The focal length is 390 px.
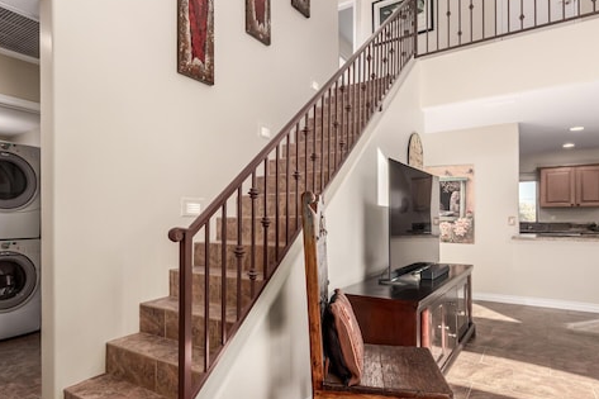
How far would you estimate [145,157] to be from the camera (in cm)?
257

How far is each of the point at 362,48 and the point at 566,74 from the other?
2117 millimetres

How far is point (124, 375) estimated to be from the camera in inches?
85.7

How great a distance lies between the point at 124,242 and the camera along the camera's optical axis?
242cm

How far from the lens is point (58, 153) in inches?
81.2

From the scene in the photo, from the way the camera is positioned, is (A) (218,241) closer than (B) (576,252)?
Yes

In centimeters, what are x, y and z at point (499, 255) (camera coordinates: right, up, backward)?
(286, -81, -578)

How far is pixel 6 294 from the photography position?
3.41 metres

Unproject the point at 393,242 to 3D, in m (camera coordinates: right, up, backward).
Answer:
(0.66, -0.31, -2.82)

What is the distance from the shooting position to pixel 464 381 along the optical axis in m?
2.90

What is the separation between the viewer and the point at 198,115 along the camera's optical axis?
3029 mm

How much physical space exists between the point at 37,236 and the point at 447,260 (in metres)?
5.46

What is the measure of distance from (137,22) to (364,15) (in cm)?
535

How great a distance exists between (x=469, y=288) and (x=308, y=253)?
9.67ft

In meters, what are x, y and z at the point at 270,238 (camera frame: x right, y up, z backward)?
(-0.21, -0.27, -2.64)

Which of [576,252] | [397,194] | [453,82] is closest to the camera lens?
[397,194]

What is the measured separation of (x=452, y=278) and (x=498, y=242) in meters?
2.92

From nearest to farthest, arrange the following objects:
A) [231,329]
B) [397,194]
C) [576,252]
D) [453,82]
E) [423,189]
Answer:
[231,329] → [397,194] → [423,189] → [453,82] → [576,252]

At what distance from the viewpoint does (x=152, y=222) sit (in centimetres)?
262

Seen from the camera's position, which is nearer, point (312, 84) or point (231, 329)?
point (231, 329)

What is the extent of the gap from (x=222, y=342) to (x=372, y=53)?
10.0 ft

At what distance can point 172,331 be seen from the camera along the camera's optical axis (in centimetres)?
235

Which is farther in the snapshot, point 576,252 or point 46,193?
point 576,252
